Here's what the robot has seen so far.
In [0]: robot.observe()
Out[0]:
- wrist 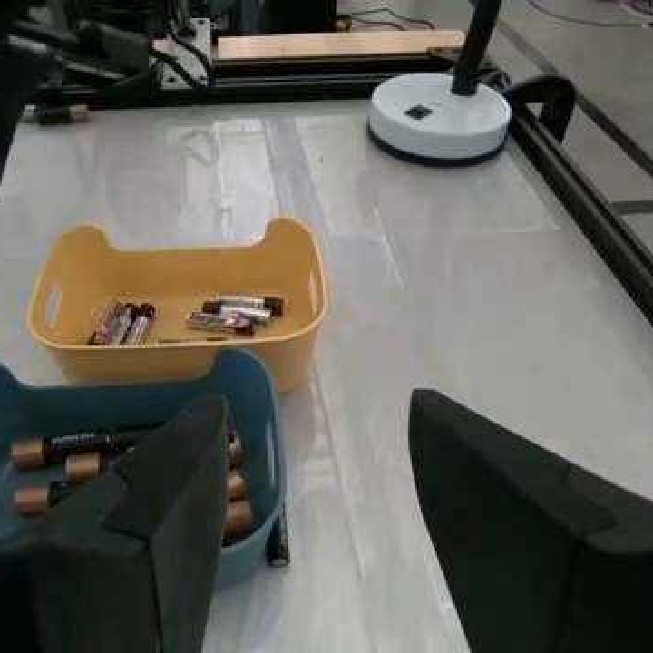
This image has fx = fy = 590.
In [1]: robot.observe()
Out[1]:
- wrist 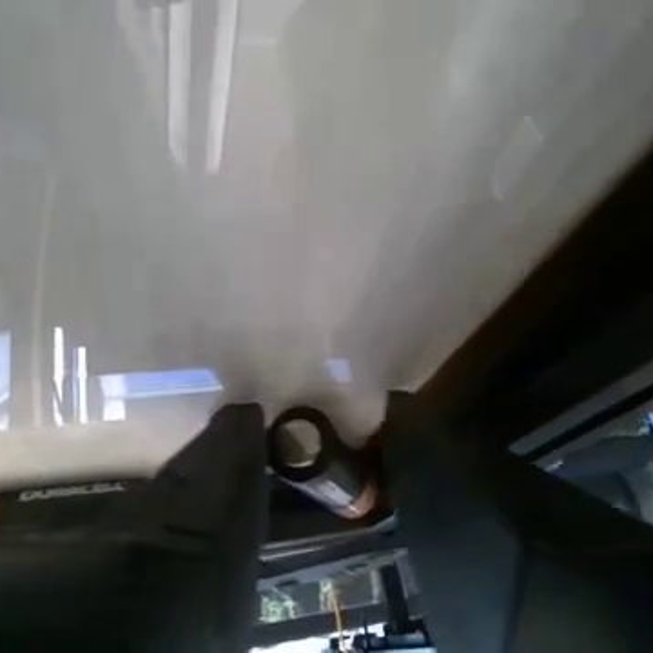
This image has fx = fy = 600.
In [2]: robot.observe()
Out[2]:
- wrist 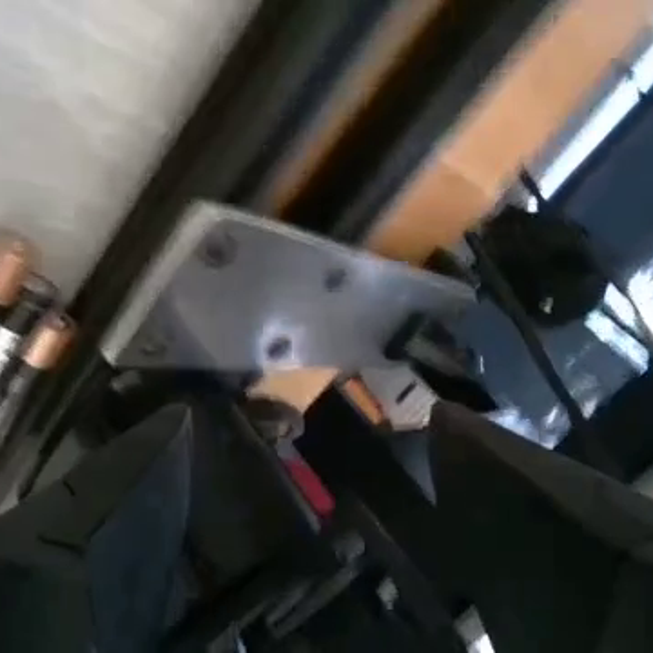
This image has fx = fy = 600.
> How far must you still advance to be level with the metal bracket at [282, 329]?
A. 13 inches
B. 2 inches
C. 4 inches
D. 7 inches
C
